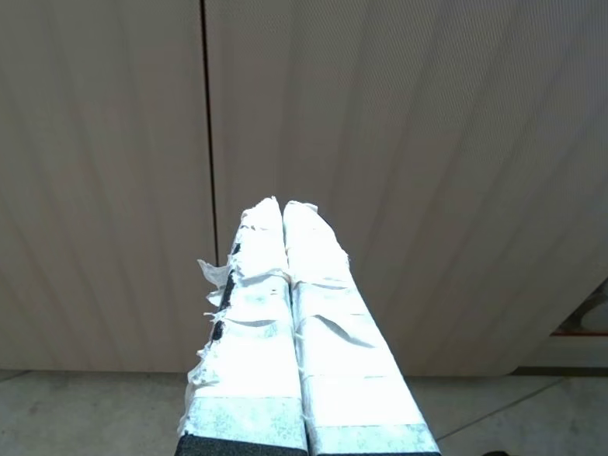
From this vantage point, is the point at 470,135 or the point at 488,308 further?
the point at 488,308

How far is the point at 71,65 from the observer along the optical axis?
1.070ft

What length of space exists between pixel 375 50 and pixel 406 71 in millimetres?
29

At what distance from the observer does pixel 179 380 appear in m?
0.76

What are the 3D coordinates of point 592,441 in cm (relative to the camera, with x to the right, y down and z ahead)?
(41.4, 31.0, 77.0)

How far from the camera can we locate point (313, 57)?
341 mm

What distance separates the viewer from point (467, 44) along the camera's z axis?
0.35 metres

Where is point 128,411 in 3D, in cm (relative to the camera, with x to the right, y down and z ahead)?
(-26.0, 27.3, 71.3)

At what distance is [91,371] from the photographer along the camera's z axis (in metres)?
0.70

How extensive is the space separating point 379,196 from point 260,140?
0.398 feet

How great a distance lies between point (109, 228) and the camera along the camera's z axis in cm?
45.5

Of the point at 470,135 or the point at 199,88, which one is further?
the point at 470,135

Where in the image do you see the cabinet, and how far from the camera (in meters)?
[53,158], 0.387 meters

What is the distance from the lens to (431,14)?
12.89 inches

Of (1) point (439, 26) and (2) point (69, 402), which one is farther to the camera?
(2) point (69, 402)

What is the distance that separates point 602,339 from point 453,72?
57.2 centimetres

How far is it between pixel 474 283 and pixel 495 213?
0.12 metres

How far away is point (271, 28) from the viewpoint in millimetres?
323
